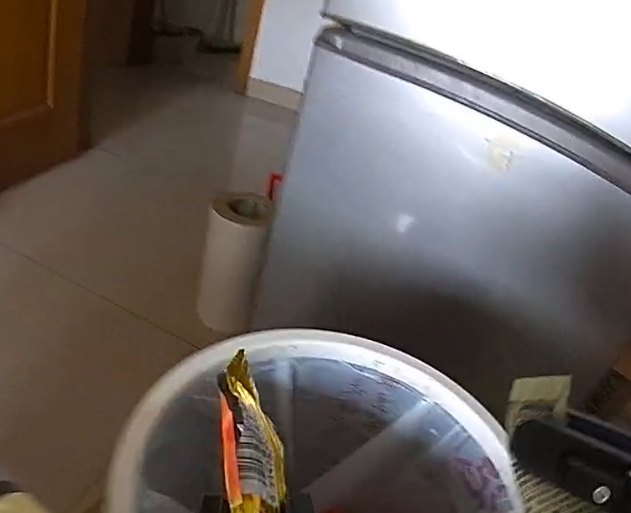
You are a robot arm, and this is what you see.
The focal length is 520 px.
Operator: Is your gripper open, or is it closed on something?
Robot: Closed on a wrapper
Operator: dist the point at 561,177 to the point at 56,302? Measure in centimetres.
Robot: 92.3 cm.
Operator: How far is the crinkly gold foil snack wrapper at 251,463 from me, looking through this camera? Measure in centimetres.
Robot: 10.9 cm.
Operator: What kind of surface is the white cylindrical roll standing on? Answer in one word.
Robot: Floor
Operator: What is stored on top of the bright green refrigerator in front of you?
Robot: The refrigerator is silver-grey, not bright green, and its top isn't in view.
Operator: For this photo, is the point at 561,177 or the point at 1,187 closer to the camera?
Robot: The point at 561,177.
